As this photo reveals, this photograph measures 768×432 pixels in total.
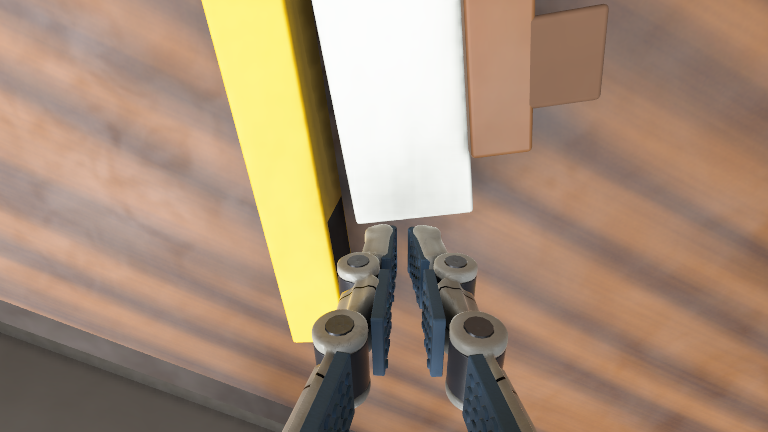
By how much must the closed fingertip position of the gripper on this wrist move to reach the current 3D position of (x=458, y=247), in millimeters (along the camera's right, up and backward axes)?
(40, 1, -87)

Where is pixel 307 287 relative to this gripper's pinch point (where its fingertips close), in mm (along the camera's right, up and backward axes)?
(-51, -18, -54)

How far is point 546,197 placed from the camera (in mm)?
207

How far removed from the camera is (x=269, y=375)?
11.34 inches

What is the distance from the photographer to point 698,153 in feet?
0.63

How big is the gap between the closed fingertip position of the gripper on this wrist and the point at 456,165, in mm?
58

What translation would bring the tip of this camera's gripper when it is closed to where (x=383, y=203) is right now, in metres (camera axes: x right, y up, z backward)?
(-0.009, 0.027, -0.036)

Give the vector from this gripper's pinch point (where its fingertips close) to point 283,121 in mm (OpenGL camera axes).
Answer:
(-53, 63, -17)

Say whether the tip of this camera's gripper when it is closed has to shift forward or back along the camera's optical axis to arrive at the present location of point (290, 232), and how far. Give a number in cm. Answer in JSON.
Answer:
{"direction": "forward", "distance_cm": 4.0}

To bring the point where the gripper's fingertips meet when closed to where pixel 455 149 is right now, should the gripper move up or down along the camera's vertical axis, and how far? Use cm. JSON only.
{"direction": "up", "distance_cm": 5.2}

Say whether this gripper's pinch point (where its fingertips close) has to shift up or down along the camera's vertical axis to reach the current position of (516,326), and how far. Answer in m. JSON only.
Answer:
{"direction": "down", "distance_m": 0.058}

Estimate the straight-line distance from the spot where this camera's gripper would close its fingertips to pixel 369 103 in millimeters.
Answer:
75

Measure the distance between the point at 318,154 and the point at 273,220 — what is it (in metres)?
0.04

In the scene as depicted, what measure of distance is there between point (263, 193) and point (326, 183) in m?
0.03

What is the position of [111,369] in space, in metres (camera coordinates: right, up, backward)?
(-1.161, -0.654, -1.481)

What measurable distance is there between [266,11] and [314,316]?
0.15 metres

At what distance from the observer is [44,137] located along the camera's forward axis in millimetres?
215

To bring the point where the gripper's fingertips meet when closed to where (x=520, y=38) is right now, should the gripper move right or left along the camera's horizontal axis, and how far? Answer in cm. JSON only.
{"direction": "right", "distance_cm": 4.3}

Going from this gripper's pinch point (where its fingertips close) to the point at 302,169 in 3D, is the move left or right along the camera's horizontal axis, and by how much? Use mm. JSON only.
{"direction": "left", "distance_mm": 47}

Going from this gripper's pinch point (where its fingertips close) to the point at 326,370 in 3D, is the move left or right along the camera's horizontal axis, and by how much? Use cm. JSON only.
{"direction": "left", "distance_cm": 2.2}
